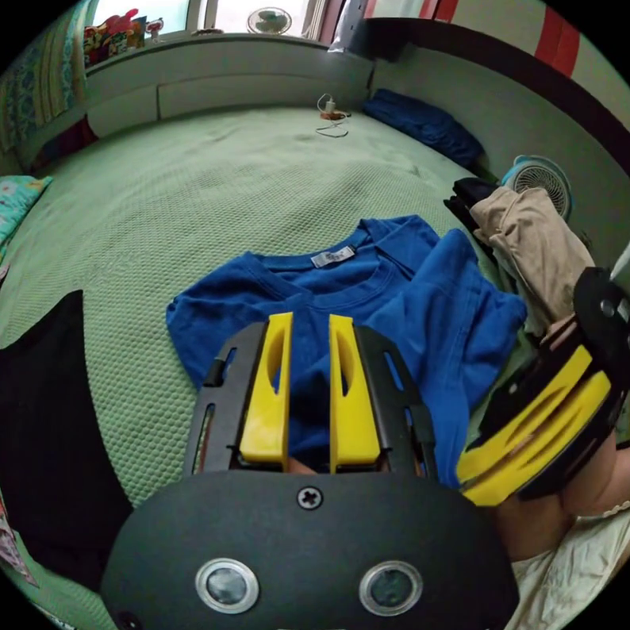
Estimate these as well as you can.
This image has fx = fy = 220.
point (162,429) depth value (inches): 6.9
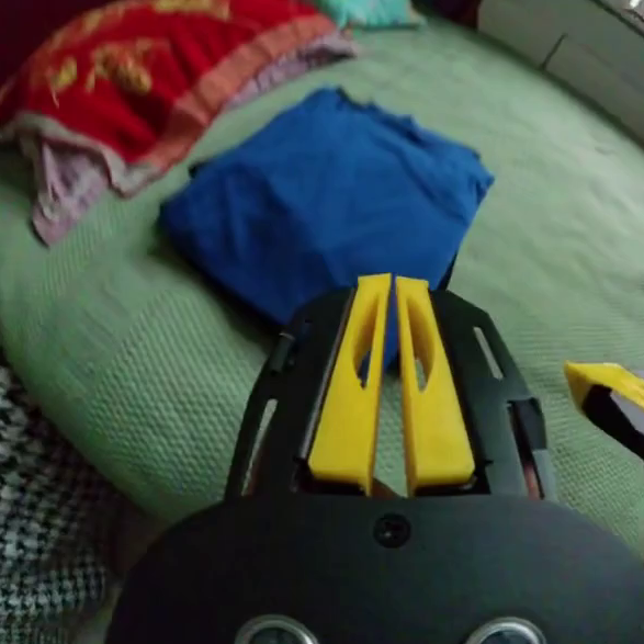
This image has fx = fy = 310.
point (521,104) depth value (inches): 23.0
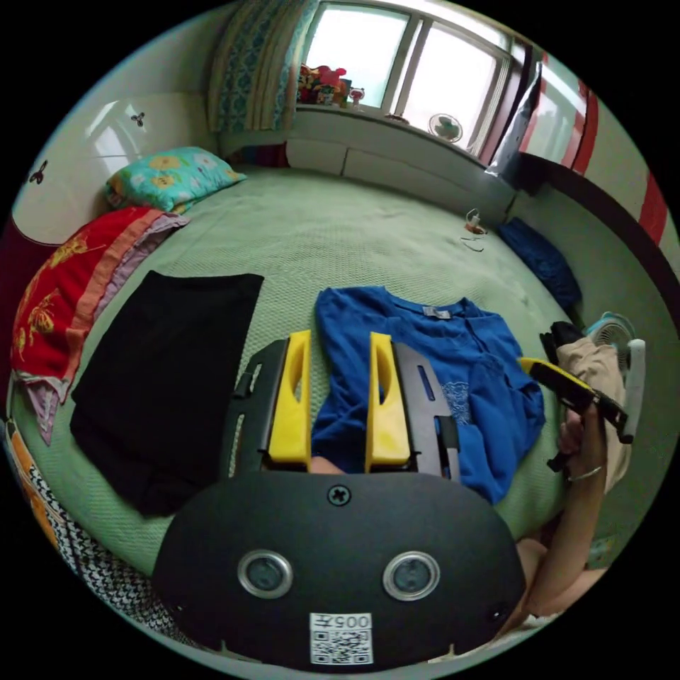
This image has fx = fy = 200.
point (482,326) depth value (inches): 15.9
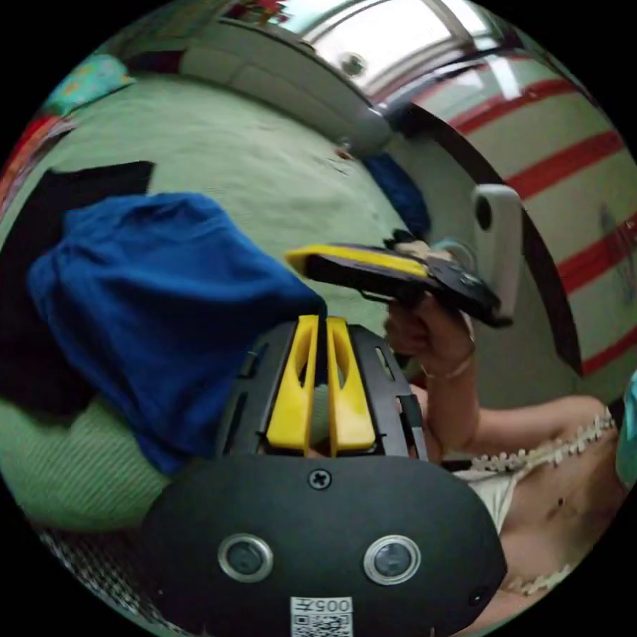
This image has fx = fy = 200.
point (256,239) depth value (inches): 14.1
